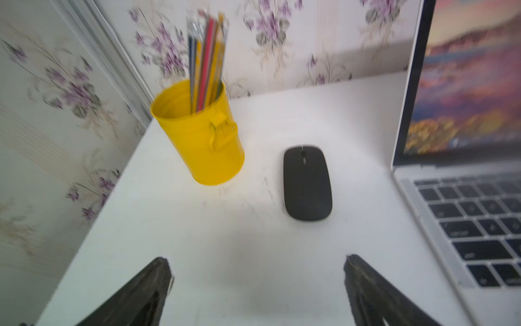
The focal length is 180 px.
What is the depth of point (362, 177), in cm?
23.8
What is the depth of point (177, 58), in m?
0.40
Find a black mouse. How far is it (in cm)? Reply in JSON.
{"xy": [308, 199], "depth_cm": 21.4}
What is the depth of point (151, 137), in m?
0.38
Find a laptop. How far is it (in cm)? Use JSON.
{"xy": [456, 159], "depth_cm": 21.8}
